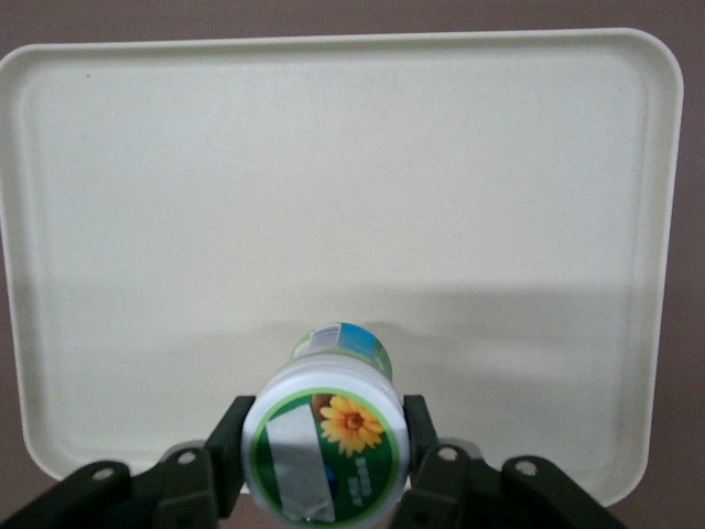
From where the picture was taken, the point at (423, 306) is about 25.3 centimeters away.
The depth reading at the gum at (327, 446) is 13.0 centimeters.
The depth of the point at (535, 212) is 24.2 centimeters.
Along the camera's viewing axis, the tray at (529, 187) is 24.0 centimeters out.
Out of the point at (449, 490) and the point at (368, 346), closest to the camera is the point at (449, 490).
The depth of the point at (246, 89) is 24.5 centimeters.
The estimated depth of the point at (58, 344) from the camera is 27.3 centimeters.
